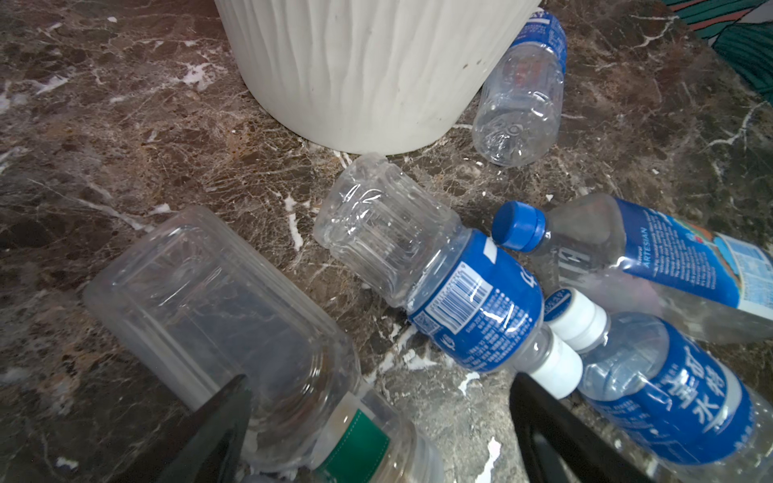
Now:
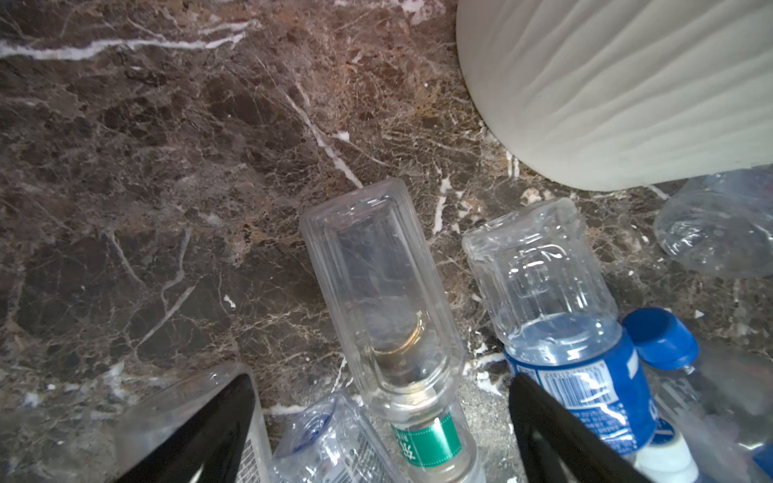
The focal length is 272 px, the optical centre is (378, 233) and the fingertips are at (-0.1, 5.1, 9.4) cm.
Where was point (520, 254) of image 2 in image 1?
[349, 214]
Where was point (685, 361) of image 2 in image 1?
[541, 230]
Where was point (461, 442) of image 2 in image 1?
[388, 429]
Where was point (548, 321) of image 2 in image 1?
[410, 259]
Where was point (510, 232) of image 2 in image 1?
[332, 200]
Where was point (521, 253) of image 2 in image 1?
[350, 212]
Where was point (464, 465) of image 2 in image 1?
[407, 449]
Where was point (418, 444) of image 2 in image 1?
[341, 469]
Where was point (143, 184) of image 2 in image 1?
out of view
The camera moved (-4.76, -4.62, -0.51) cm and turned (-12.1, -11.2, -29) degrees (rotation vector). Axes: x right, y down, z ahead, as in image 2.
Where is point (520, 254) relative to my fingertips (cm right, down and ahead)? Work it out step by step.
Same point in image 1: (349, 214)
Lens distortion: small
Without the rotation = (349, 214) rotated by (12.1, 11.2, 29) degrees = (428, 158)
Shift in y = 158 - 254 = -96 px
Pixels from centre = 158 - 233 = -75 px
Depth = (focal length · move down - pixels from centre · move ahead) / shift = (272 · (-4.62) - (-75) · (-0.51)) / (-96) = (-1256.64 - 38.25) / (-96) = -1294.89 / (-96) = 13.5 cm
Right of the camera = (x - centre x) · depth / focal length = (520 - 378) · 13.5 / 272 = 7.0 cm
Down from the camera = (y - centre y) · depth / focal length = (254 - 233) · 13.5 / 272 = 1.0 cm
Offset = (right, down, depth) - fingertips = (7.0, 1.0, 13.5) - (-0.1, 5.1, 9.4) = (7.1, -4.1, 4.1) cm
Between the fingers? no
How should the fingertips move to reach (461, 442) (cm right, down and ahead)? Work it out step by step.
Same point in image 1: (388, 429)
Lens distortion: small
Without the rotation = (388, 429) rotated by (12.1, 11.2, 29) degrees = (363, 349)
Shift in x = 363 - 461 = -98 px
Pixels from centre = 363 - 378 = -15 px
Depth = (focal length · move right - pixels from centre · move ahead) / shift = (272 · (-4.76) - (-15) · (-0.51)) / (-98) = (-1294.72 - 7.65) / (-98) = -1302.37 / (-98) = 13.3 cm
Right of the camera ≈ 4.1 cm
Down from the camera ≈ 9.6 cm
Offset = (right, down, depth) - fingertips = (4.1, 9.6, 13.3) - (-0.1, 5.1, 9.4) = (4.2, 4.5, 3.9) cm
Between the fingers? no
